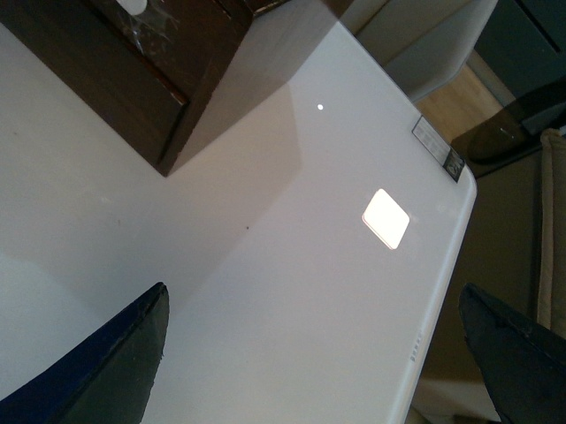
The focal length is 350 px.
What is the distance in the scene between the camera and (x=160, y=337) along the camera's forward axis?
0.310ft

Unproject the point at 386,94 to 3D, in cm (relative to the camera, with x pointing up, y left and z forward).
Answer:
(22.9, -19.6, 65.9)

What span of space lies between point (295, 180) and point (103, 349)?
0.399 m

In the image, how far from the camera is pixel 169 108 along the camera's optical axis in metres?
0.268

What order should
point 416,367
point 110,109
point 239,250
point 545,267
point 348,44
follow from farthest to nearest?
point 545,267
point 348,44
point 416,367
point 239,250
point 110,109

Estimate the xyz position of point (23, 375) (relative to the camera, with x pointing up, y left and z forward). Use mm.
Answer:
(-116, 188, 252)

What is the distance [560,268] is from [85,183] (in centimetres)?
111.9

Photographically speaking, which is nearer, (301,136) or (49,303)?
(49,303)

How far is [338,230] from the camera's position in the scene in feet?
1.540

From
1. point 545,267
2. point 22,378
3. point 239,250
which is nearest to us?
point 22,378

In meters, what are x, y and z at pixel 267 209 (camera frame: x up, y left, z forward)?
(0.007, 0.018, 0.420)

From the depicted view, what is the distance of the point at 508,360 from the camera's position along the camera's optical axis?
0.082m

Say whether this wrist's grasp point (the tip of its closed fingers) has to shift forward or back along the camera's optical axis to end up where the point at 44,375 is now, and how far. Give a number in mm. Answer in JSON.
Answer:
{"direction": "back", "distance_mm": 34}

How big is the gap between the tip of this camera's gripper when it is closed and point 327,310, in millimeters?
329

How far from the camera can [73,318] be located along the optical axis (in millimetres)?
281

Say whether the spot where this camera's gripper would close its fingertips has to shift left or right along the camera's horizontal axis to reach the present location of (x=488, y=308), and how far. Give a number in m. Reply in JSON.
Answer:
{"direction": "right", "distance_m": 0.044}

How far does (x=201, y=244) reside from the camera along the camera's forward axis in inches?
14.14

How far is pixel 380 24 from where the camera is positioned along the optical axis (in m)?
0.946

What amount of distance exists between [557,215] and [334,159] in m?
0.938

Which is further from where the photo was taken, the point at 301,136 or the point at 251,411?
the point at 301,136

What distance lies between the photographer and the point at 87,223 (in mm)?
309

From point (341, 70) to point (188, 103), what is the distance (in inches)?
16.87

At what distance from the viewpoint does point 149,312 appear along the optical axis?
8.6 cm

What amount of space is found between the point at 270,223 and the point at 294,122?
168 millimetres

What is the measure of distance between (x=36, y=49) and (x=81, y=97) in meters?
0.054

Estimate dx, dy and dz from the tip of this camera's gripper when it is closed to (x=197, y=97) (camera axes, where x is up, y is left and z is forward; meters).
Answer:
(0.106, 0.068, 0.148)
